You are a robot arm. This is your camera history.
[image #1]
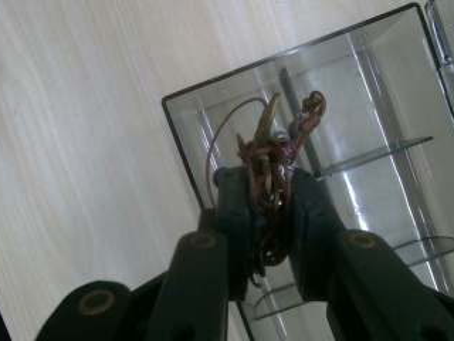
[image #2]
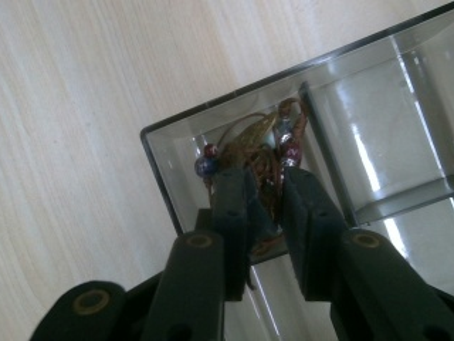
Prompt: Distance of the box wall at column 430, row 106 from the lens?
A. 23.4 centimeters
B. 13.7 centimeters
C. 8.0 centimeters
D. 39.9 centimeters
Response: B

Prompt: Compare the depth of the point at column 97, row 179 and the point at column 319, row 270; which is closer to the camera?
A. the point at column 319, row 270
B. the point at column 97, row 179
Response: A

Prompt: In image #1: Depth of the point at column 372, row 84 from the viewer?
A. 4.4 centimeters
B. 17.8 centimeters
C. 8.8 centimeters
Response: B

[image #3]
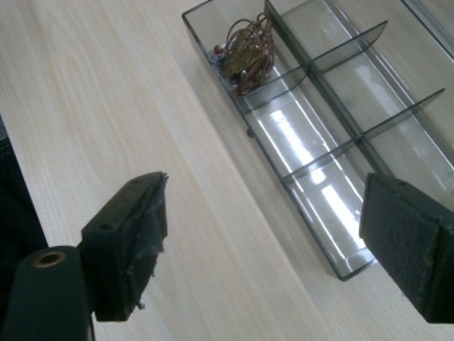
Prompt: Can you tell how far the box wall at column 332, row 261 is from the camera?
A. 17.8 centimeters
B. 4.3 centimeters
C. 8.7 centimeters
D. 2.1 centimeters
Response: A

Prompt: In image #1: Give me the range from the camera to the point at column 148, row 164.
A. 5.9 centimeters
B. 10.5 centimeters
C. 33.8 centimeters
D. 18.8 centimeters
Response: D

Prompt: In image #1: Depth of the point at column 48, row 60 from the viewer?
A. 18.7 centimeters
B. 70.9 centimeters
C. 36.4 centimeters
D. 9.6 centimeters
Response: A

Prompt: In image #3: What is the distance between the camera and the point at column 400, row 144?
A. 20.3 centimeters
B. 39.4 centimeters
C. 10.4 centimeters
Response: A

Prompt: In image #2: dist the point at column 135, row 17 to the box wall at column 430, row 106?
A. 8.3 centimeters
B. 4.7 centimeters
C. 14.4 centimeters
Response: C

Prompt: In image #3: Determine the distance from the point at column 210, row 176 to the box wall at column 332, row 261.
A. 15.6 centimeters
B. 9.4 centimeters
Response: B

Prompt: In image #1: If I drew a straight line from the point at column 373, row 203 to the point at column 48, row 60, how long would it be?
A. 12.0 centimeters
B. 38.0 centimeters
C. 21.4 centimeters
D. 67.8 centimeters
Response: C

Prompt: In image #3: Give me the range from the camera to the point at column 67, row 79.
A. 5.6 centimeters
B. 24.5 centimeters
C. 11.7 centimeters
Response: B

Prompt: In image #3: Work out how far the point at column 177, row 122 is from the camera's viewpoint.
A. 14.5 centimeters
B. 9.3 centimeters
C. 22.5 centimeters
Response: C

